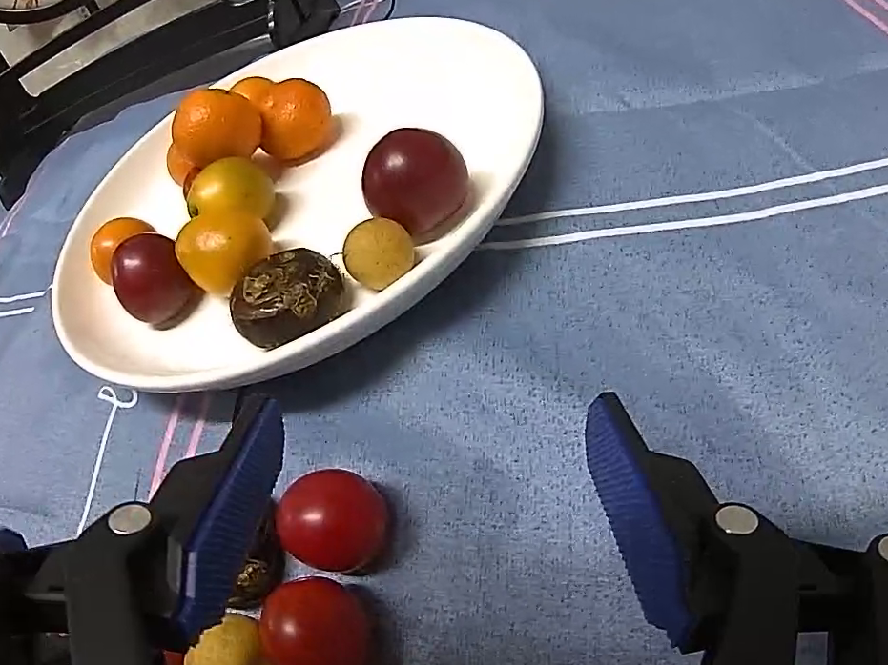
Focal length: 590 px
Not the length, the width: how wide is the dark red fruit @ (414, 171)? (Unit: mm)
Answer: 39
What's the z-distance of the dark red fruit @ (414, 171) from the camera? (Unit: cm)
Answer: 21.0
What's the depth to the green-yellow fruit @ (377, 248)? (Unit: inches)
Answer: 8.0
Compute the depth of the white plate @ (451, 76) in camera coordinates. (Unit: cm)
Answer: 29.5
